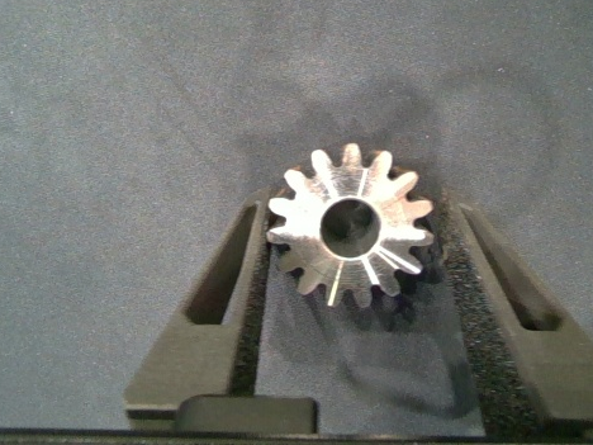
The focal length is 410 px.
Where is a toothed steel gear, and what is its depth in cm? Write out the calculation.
Pixel: (350, 233)
Edge pixels: (348, 289), (353, 143)
Apparent size = √((353 − 348)² + (289 − 143)²) = 146 px
Physical size ≈ 3.8 cm
Distance from the camera = focal length × physical size ÷ apparent size = 410 × 3.8 ÷ 146 = 10.7 cm
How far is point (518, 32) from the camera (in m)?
0.117
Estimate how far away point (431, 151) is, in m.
0.123
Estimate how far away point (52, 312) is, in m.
0.134
